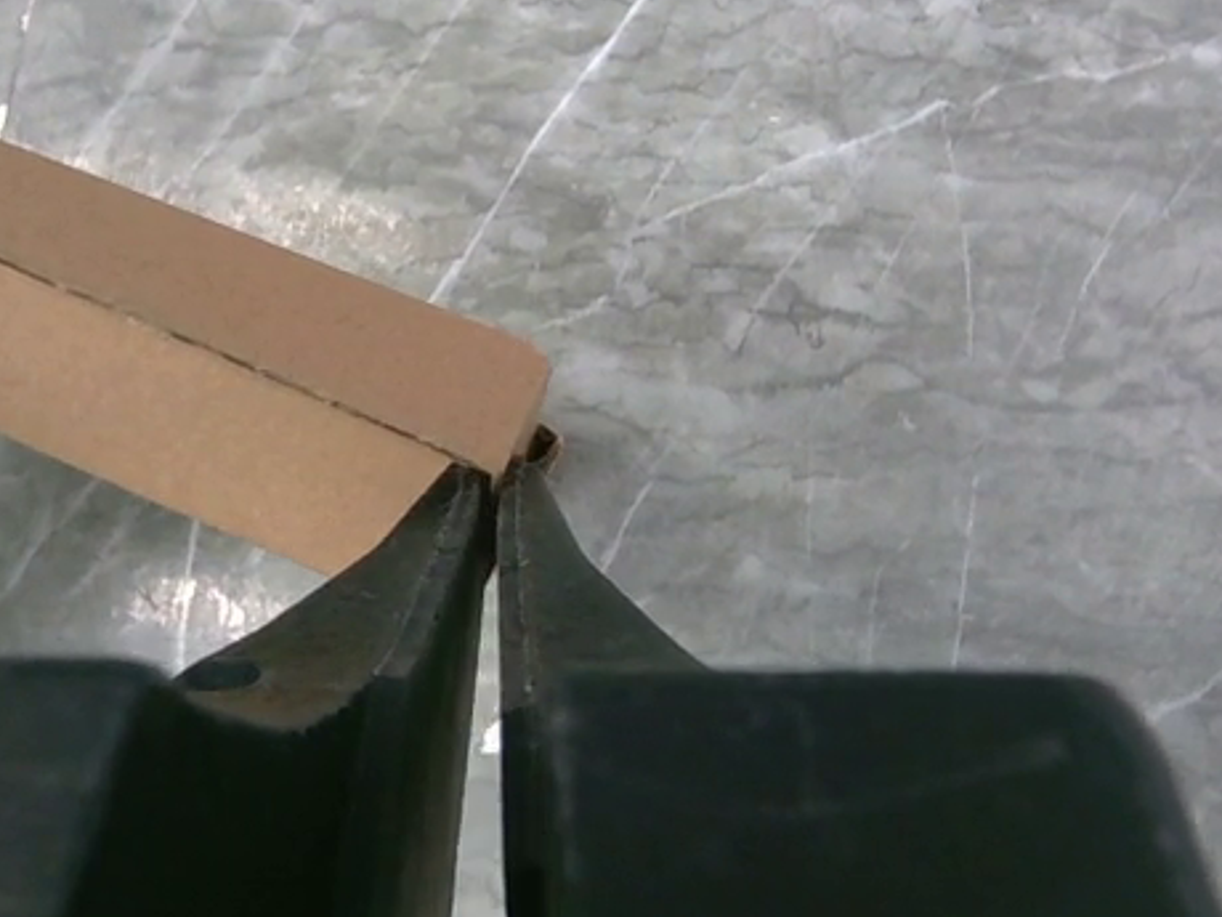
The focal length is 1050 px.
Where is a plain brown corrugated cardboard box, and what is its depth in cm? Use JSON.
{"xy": [272, 394], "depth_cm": 16.0}
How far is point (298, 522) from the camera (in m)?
0.166
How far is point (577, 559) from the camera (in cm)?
10.5
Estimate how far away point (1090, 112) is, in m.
0.280
